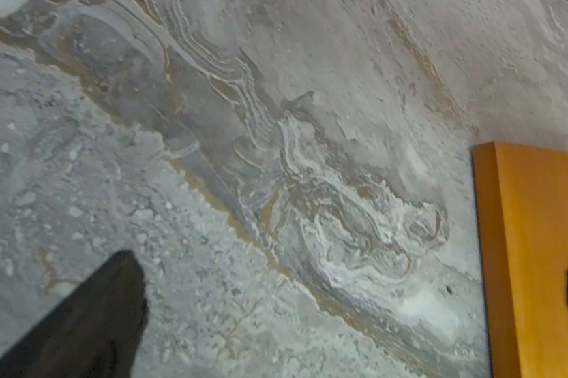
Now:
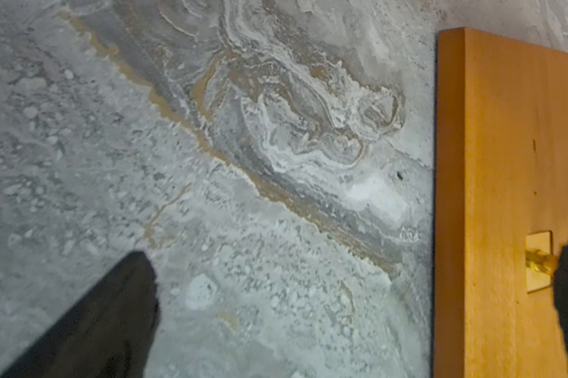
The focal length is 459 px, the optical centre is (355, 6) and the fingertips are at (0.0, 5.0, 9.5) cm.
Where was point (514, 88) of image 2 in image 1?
[552, 197]
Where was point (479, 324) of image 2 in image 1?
out of view
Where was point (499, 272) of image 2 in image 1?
out of view
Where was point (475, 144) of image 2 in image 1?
[518, 255]
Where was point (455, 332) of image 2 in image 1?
out of view
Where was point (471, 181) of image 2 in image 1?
[518, 293]
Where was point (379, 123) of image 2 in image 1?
[424, 238]
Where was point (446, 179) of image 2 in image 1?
[494, 293]
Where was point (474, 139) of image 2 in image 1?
[516, 250]
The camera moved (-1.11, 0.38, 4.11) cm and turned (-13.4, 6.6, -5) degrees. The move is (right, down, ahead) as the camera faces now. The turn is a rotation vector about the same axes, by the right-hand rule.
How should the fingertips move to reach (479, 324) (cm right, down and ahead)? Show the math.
In image 1: out of view, so can't triangulate
Estimated depth: about 19.9 cm
Right of the camera: about 5.4 cm
Down from the camera: about 12.9 cm
Offset = (right, down, depth) - fingertips = (5.4, 12.9, 19.9) - (0.0, 5.0, 9.5) = (5.4, 7.9, 10.4) cm
If I closed now, would that point be between the fingertips? no
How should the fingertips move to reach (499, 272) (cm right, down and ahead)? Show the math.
In image 1: out of view, so can't triangulate
Estimated depth: about 21.3 cm
Right of the camera: about 6.7 cm
Down from the camera: about 11.6 cm
Offset = (right, down, depth) - fingertips = (6.7, 11.6, 21.3) - (0.0, 5.0, 9.5) = (6.7, 6.6, 11.8) cm
If I closed now, would that point be between the fingertips? no
